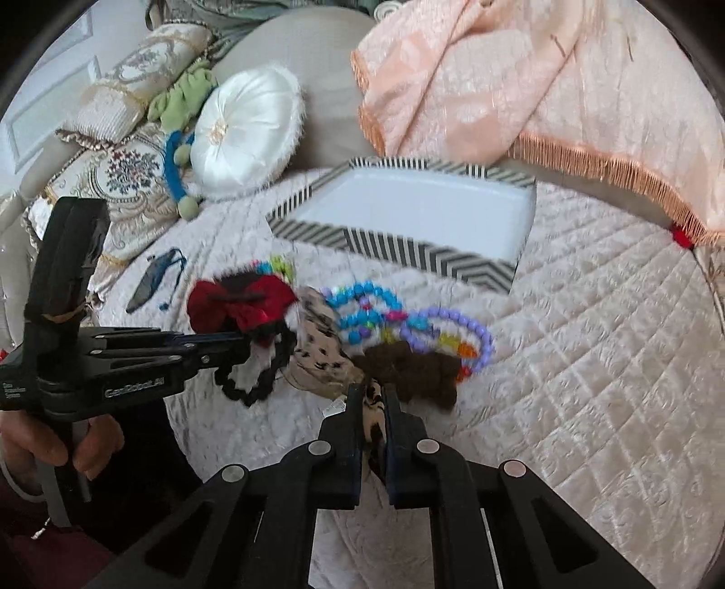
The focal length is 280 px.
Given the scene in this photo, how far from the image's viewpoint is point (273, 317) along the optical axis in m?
0.24

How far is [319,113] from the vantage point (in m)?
0.53

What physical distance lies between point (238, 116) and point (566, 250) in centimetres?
69.2

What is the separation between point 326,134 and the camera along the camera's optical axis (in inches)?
22.41

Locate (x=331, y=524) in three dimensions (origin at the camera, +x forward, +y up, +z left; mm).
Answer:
(146, -132, 22)

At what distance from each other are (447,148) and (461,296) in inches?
13.19

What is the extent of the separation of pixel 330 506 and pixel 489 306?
0.21m

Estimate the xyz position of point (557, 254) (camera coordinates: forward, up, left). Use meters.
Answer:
(0.256, 0.075, -0.218)

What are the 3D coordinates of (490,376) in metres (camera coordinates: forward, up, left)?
(0.185, -0.040, -0.091)

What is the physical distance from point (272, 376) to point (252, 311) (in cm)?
8.7

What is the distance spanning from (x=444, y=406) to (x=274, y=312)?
166 millimetres

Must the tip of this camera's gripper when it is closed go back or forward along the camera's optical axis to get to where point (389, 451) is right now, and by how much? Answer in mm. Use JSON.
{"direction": "back", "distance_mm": 49}

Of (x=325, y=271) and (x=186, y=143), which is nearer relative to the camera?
(x=325, y=271)

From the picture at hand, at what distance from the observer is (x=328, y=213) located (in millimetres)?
392

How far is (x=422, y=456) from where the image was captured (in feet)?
0.24

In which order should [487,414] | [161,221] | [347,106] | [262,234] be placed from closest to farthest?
[487,414] → [262,234] → [347,106] → [161,221]

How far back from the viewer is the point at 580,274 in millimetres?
230

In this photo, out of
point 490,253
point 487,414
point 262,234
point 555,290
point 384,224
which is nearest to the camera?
point 487,414

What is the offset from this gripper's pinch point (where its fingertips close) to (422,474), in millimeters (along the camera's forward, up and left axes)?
(-60, -7, -15)

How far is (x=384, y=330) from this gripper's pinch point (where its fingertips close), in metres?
0.10

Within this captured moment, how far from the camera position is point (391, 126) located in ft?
1.45

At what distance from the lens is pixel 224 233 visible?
1.492 feet

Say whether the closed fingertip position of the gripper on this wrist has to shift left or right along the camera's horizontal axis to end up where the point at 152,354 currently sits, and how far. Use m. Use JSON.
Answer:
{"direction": "left", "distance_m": 0.112}

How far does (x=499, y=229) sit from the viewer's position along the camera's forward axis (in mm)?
296

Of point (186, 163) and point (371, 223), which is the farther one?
point (186, 163)

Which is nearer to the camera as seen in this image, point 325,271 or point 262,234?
point 325,271

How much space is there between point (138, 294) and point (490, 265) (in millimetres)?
551
